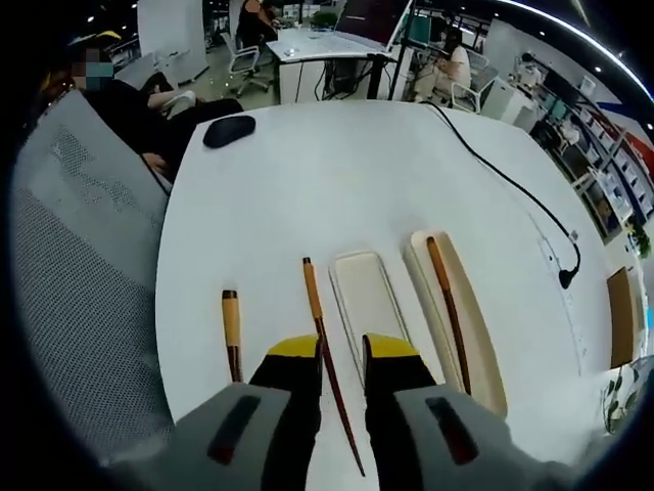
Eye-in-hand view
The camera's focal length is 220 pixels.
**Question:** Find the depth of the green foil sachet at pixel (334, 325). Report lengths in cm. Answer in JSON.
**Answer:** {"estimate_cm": null}

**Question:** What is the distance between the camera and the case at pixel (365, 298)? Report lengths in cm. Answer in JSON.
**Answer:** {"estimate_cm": 20.0}

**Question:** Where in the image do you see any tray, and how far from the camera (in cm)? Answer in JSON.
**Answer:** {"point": [480, 338], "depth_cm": 16.6}

